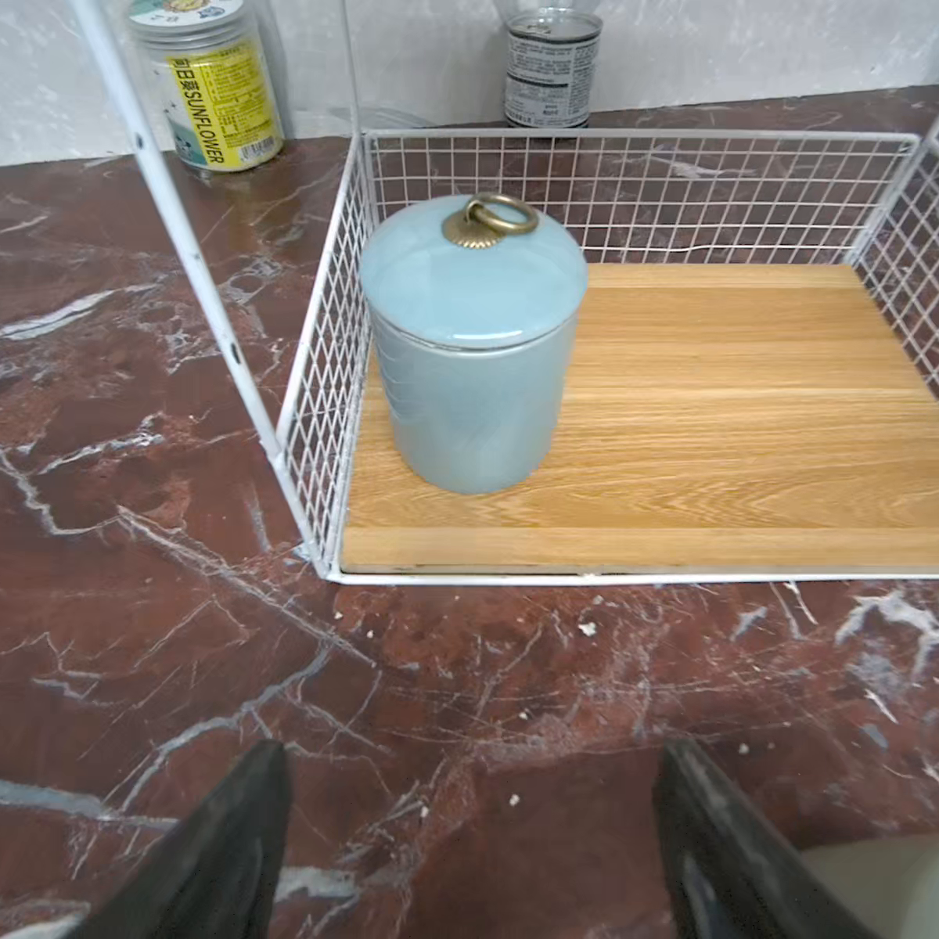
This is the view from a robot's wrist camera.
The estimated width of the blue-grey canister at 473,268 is 7 cm.
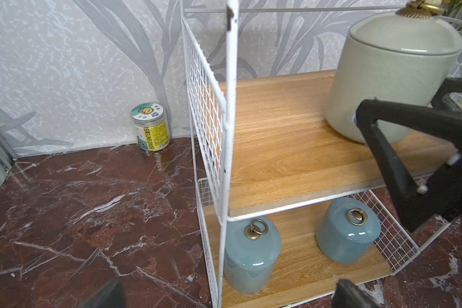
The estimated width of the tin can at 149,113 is 7 cm.
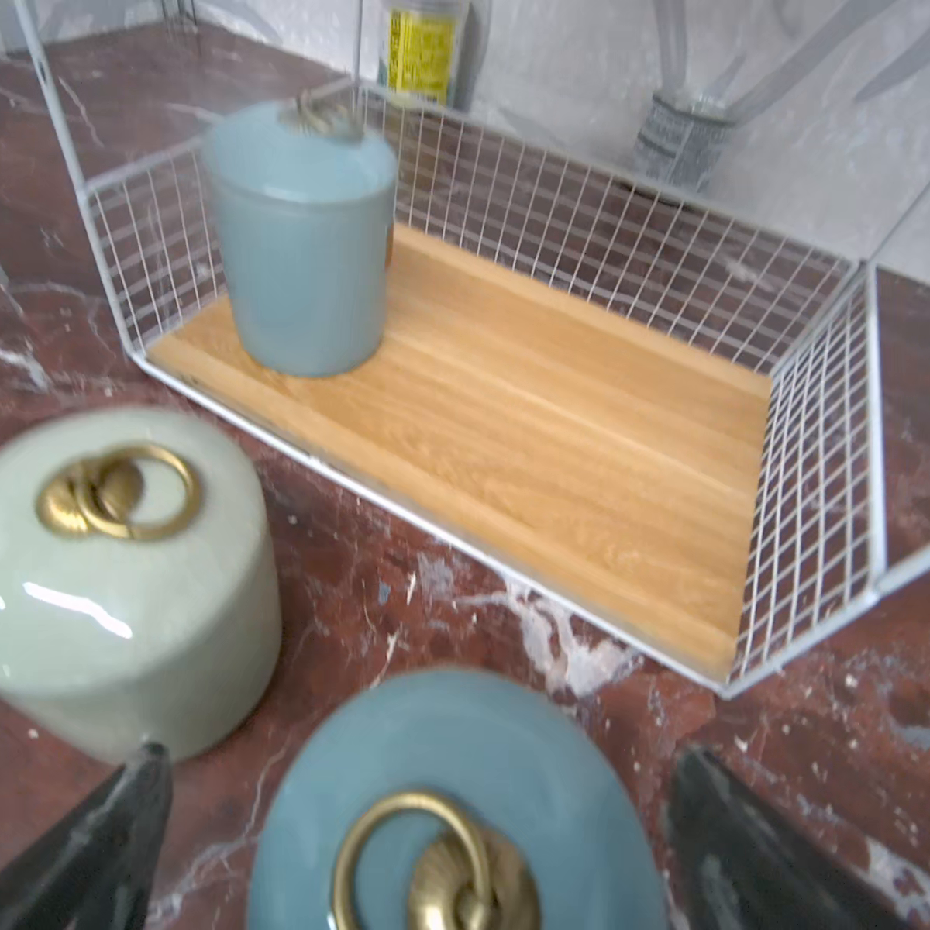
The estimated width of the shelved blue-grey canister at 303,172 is 8 cm.
